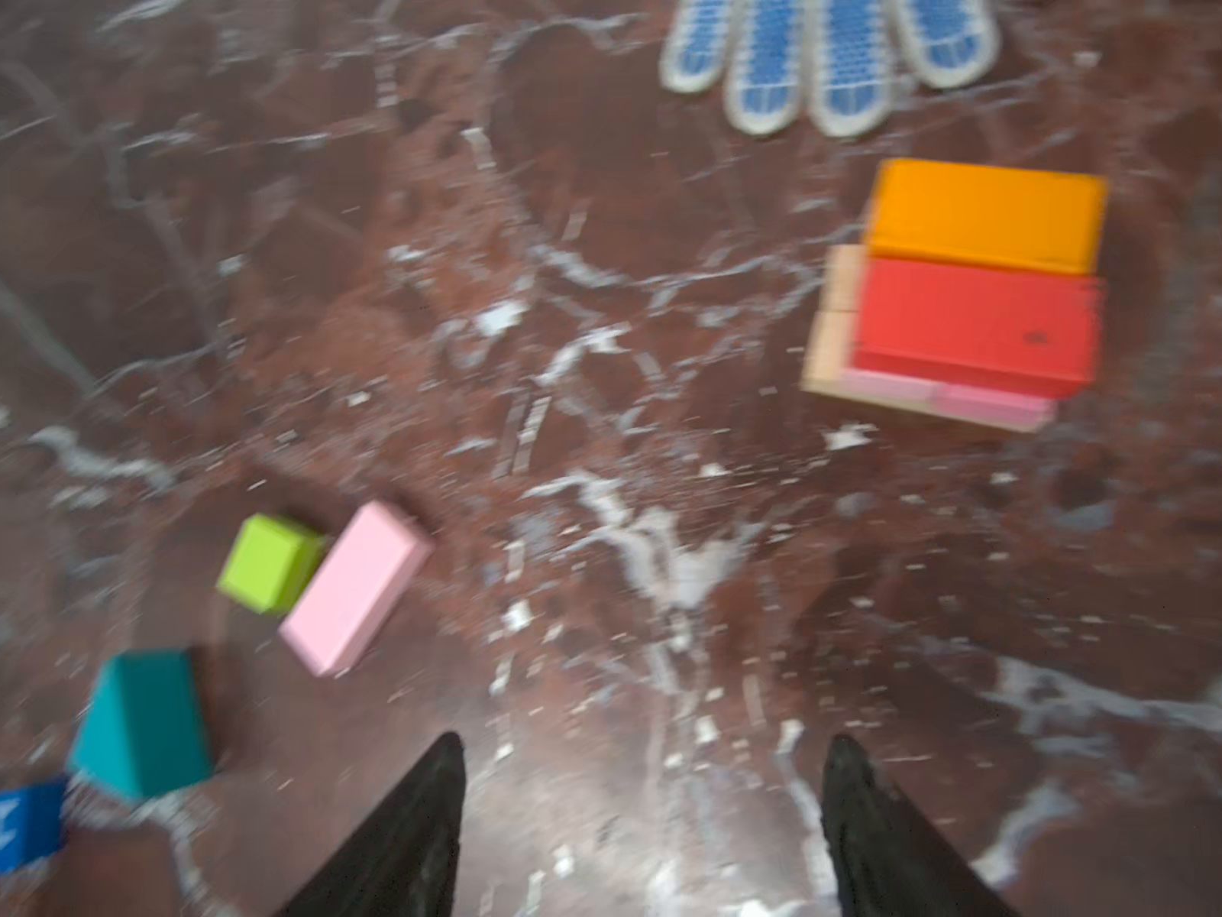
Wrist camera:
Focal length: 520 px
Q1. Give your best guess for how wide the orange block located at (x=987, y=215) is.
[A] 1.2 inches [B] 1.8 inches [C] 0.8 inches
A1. A

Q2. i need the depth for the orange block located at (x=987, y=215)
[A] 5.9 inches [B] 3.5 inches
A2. A

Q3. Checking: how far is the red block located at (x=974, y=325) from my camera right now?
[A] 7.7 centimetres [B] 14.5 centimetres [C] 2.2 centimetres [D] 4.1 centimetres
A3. B

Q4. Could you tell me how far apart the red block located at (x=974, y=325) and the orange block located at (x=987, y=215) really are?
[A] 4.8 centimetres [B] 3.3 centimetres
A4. B

